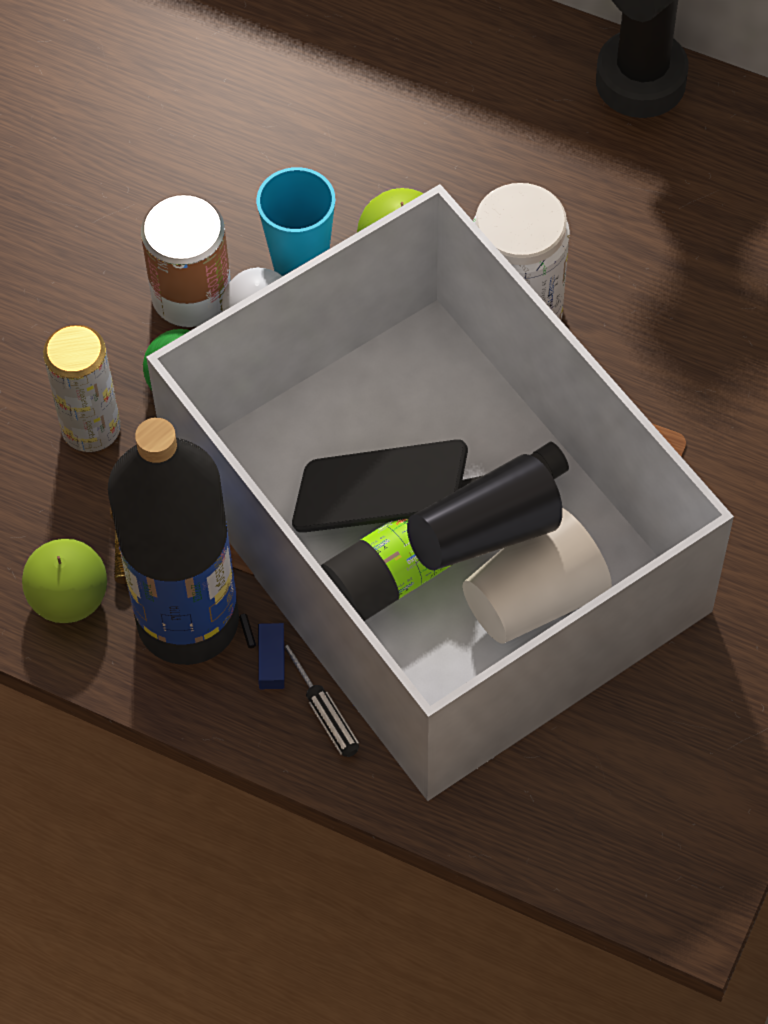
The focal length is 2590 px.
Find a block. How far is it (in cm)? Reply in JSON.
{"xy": [271, 656], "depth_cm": 217.8}
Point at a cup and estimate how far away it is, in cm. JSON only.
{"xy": [296, 216], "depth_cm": 236.0}
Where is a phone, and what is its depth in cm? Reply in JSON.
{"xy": [377, 485], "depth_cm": 222.4}
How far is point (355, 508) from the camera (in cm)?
221.9
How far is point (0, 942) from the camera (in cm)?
292.5
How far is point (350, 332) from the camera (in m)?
2.31
